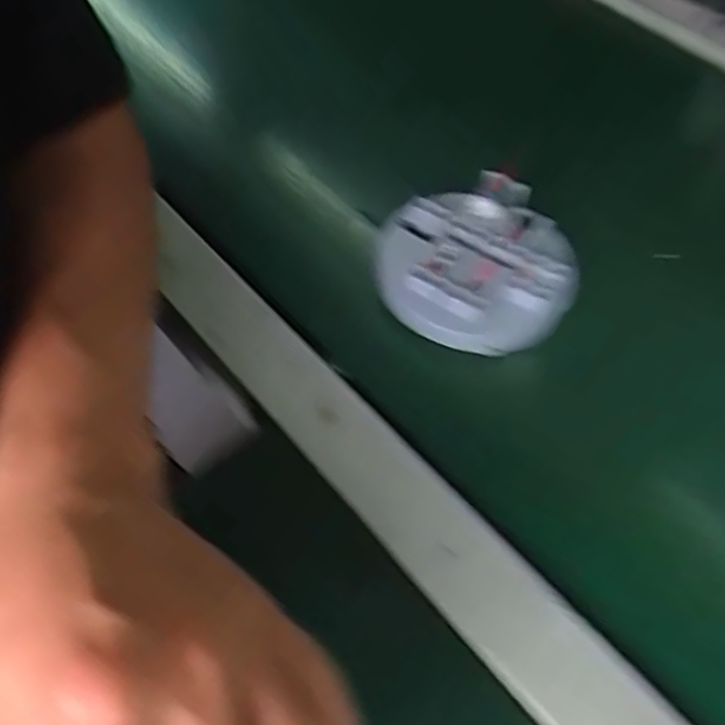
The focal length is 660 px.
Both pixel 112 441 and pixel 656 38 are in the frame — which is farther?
pixel 656 38

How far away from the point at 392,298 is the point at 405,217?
0.05 metres

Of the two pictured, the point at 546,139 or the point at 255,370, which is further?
the point at 546,139

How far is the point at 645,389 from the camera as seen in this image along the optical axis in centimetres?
79.4

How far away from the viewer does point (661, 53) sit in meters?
0.55

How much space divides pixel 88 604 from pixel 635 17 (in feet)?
1.79

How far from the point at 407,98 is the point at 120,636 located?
0.75 metres

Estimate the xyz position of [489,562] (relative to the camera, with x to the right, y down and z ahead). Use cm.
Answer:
(5.5, 8.6, 28.5)

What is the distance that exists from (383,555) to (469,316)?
0.420 feet

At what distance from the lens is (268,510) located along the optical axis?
30.8 centimetres

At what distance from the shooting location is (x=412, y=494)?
0.974 ft

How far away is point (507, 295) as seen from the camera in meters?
0.35

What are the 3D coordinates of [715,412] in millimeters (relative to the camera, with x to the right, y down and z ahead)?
(395, 56, 745)

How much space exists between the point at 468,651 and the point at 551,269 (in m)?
0.20

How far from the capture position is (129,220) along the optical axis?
0.32m

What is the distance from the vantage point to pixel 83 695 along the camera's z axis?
0.17 metres

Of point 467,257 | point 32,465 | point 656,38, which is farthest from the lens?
point 656,38

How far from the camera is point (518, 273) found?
35.3 centimetres

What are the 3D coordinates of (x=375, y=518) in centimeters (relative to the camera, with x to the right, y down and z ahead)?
(0.6, 6.8, 29.2)

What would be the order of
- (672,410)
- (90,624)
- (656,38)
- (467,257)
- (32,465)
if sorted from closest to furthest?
(90,624)
(32,465)
(467,257)
(656,38)
(672,410)

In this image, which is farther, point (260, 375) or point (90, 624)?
point (260, 375)

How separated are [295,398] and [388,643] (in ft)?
0.39

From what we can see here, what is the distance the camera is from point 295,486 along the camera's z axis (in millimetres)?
305
